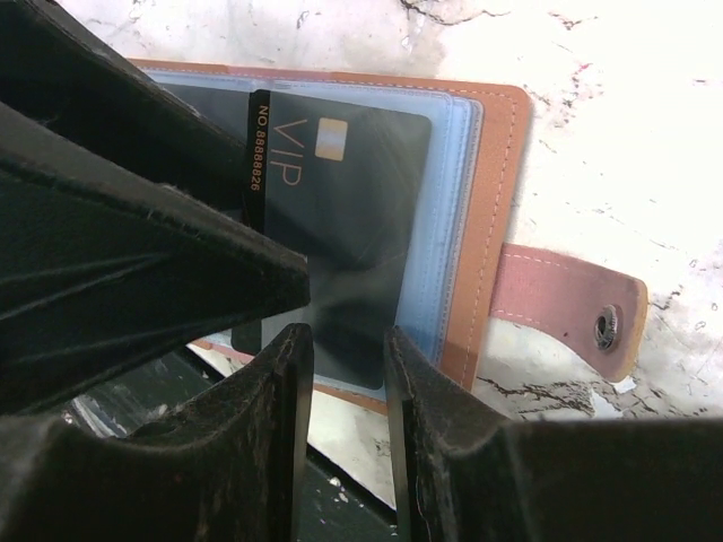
Going straight from the surface at (664, 315) to the surface at (568, 38) covers 73mm.
Between the surface at (664, 315) and the surface at (377, 446), the greater distance from the camera belongs to the surface at (377, 446).
Measured from the camera, the surface at (22, 329) is 96mm away.
The distance from the camera to the surface at (460, 89) comes out to 131mm.
The surface at (568, 38) appears at a camera distance of 120mm.
The distance from the camera to the surface at (697, 295) is 117mm.
The distance from the camera to the surface at (27, 424) is 34mm.
